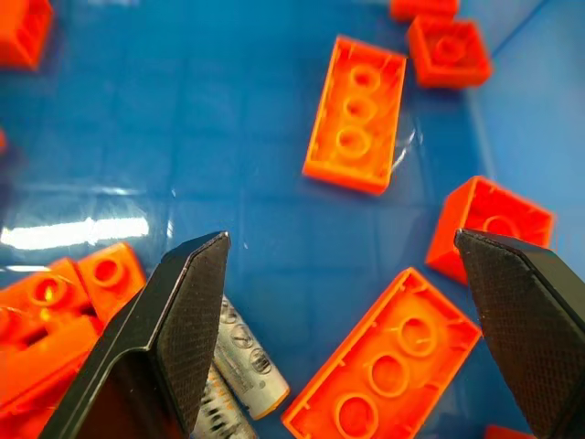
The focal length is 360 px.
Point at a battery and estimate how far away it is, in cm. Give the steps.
Position in the image: (240, 358)
Edge pixels: (220, 372), (260, 345)
Size in the image = √((260 − 220)² + (372 − 345)²) = 48 px
Physical size ≈ 1.5 cm
Depth = focal length × physical size ÷ size in the image = 360 × 1.5 ÷ 48 = 11.2 cm
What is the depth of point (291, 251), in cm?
13.5
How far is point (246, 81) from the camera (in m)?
0.162
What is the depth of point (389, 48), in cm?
18.2
